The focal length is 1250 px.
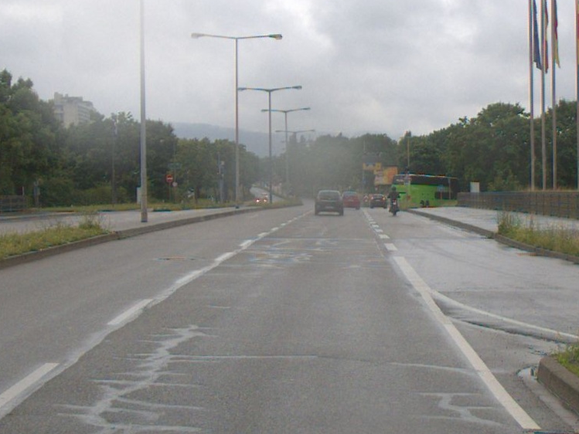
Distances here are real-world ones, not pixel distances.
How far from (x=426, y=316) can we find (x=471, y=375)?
4.48 meters

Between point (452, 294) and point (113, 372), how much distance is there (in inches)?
333

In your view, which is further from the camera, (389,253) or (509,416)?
(389,253)

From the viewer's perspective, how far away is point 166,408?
8469mm

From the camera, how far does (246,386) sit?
938 centimetres

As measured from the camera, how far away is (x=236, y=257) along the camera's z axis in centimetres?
2532

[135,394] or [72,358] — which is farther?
[72,358]

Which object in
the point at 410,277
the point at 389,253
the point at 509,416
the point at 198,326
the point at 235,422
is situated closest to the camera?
the point at 235,422

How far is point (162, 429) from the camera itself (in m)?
7.62

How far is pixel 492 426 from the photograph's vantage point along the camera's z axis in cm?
791

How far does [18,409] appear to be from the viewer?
8389mm

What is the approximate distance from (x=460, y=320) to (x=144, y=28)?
29.8 m

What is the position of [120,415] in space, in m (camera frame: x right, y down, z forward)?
(-1.10, 1.23, 8.17)

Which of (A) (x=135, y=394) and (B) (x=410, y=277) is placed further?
(B) (x=410, y=277)

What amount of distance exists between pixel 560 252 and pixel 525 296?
11.4 metres

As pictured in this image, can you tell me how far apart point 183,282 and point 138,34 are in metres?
24.5

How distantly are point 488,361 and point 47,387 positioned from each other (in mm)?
3833

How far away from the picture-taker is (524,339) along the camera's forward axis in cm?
1243

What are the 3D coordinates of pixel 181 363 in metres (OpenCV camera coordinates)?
(-0.89, 1.15, 10.37)

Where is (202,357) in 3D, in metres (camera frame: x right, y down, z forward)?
(-0.75, 1.16, 10.87)

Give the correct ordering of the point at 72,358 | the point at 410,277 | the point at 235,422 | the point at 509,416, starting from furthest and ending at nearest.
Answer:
the point at 410,277
the point at 72,358
the point at 509,416
the point at 235,422

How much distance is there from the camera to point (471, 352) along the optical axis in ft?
37.2

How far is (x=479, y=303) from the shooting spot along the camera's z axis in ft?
52.9
